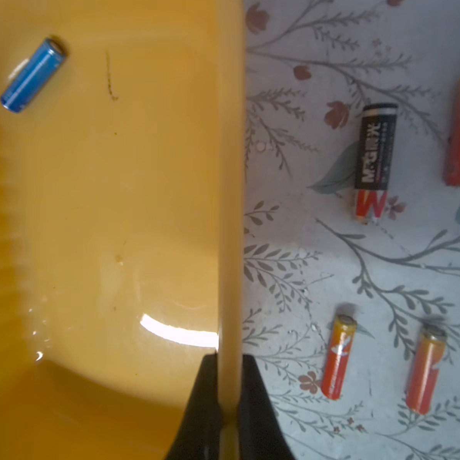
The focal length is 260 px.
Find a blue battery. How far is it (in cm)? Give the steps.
Pixel: (33, 75)
Edge pixels: (5, 108), (61, 41)
Size in the image = √((61 - 5)² + (108 - 41)²) = 87 px
Actual size ≈ 4.5 cm
Distance from the camera = focal length · actual size / size in the image = 260 · 4.5 / 87 = 13.4 cm
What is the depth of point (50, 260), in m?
0.160
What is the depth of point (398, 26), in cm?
11.2
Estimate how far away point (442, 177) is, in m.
0.120
